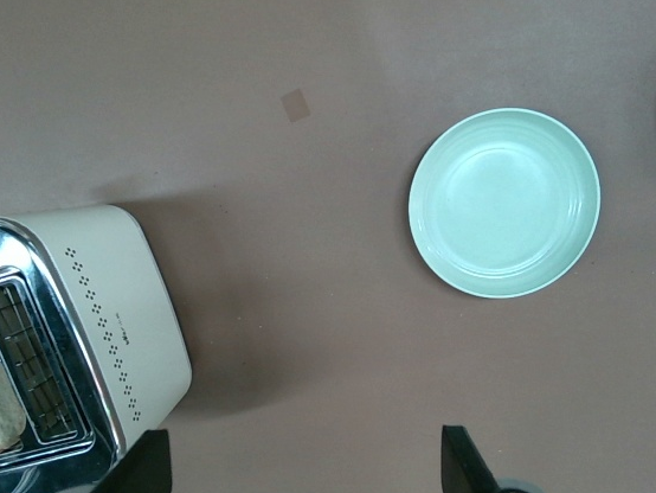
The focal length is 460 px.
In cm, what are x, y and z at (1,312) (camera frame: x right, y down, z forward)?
(-27.0, 5.5, 38.1)

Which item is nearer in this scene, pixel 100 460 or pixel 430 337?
pixel 100 460

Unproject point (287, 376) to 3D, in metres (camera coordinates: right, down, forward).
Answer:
(-0.050, 0.158, 0.555)

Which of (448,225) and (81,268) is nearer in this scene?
(81,268)

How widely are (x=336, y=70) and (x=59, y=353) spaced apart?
38.0cm

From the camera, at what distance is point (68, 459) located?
0.389 metres

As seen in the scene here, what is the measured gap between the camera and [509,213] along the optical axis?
49.7 cm

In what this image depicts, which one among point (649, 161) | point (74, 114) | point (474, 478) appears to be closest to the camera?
point (474, 478)

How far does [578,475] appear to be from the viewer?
1.780 ft

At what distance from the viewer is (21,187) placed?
54.7 centimetres

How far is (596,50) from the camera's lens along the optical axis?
473mm

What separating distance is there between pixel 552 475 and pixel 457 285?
0.279 meters

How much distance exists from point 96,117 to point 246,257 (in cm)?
23.1

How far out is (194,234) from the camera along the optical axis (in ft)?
1.763

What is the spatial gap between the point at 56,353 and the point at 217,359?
0.209m

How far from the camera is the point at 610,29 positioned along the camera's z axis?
0.469 metres

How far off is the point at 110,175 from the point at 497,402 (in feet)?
1.731

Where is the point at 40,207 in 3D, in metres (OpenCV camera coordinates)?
(-0.340, -0.045, 0.549)

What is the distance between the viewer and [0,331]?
38.0 cm

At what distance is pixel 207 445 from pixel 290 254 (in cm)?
27.3

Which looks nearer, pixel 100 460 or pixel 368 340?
pixel 100 460

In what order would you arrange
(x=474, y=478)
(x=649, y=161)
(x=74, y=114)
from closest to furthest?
(x=474, y=478), (x=649, y=161), (x=74, y=114)

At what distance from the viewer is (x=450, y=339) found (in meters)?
0.531
